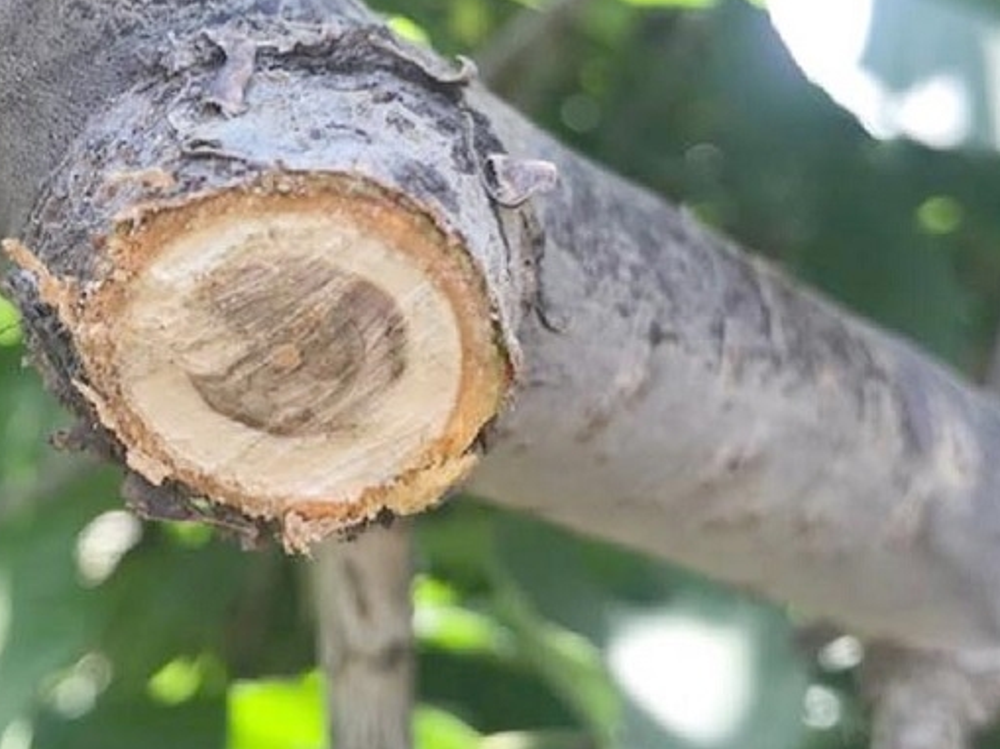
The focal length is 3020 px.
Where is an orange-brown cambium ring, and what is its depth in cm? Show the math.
Position in the image: (289, 350)
Edges: (10, 256), (505, 390)
Apparent span = √((505 − 10)² + (390 − 256)²) = 513 px
True span ≈ 4.2 cm
Distance from the camera = focal length × true span ÷ apparent span = 3020 × 4.2 ÷ 513 = 24.7 cm
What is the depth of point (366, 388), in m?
0.25
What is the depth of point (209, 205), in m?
0.24
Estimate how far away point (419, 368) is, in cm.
24.9
